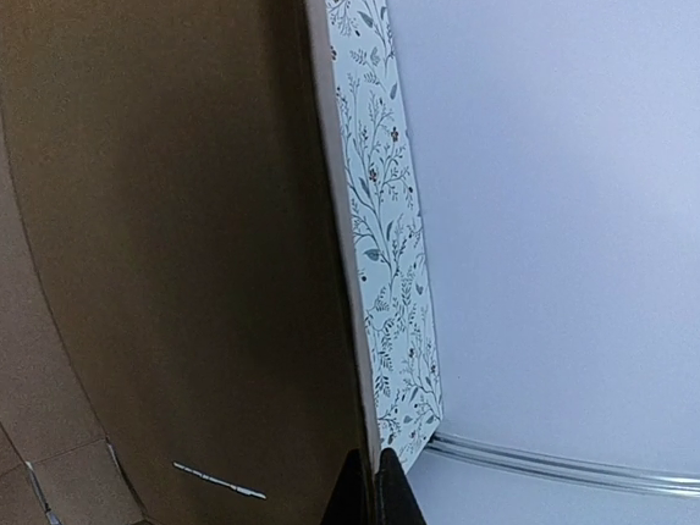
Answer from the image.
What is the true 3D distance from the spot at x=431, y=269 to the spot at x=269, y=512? 476 millimeters
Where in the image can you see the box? x=158, y=204
